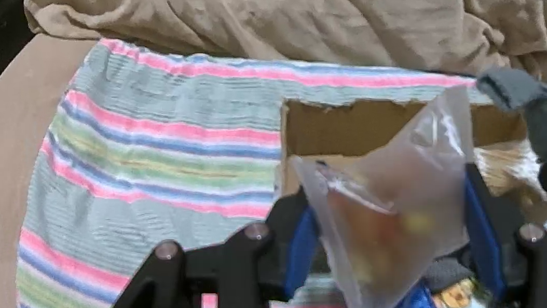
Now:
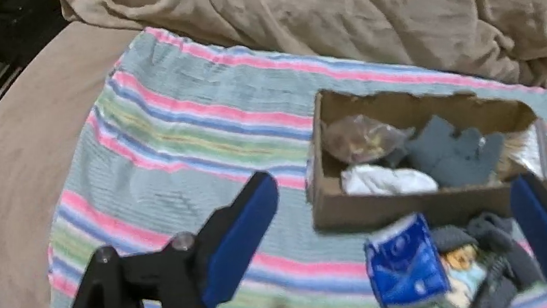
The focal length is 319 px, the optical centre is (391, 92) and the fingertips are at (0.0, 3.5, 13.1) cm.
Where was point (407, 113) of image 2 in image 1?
[388, 124]
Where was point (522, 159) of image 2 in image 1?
[521, 173]
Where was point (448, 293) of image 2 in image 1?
out of view
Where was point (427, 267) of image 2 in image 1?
out of view
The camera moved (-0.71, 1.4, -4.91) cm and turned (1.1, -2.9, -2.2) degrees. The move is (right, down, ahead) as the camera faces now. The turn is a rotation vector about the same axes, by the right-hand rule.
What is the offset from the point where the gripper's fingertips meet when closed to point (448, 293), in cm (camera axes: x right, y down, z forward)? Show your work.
Match in image 1: out of view, so can't triangulate
Estimated depth ≈ 21.6 cm
Right of the camera ≈ 4.6 cm
Down from the camera ≈ 16.2 cm
From the fingertips = (right, down, depth) - fingertips = (4.6, 16.2, 21.6) - (0.0, 3.5, 13.1) = (4.6, 12.7, 8.5) cm
Between the fingers? no
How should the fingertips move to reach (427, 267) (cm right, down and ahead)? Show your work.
Match in image 1: out of view, so can't triangulate
Estimated depth ≈ 21.3 cm
Right of the camera ≈ 2.7 cm
Down from the camera ≈ 13.2 cm
From the fingertips = (right, down, depth) - fingertips = (2.7, 13.2, 21.3) - (0.0, 3.5, 13.1) = (2.7, 9.7, 8.2) cm
Between the fingers? no
